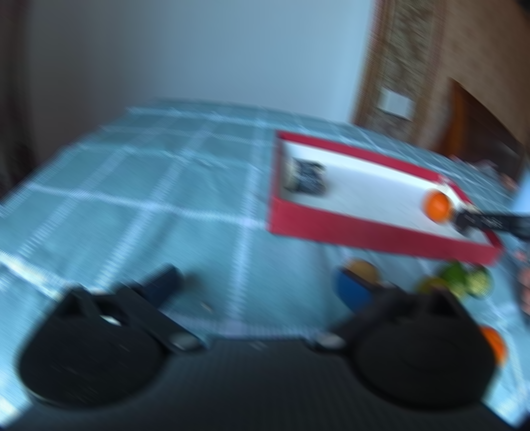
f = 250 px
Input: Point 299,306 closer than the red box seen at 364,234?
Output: yes
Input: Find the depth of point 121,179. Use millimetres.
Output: 244 millimetres
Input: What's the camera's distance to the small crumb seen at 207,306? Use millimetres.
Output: 143 millimetres
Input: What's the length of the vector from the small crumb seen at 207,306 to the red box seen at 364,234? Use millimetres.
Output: 138 millimetres
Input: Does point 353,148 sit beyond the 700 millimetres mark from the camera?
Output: no
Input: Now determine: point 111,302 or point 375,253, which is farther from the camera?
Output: point 375,253
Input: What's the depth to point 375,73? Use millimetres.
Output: 725 millimetres
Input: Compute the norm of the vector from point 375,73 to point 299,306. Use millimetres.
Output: 891 millimetres
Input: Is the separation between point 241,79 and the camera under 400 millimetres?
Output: no
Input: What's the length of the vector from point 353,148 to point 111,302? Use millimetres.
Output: 354 millimetres
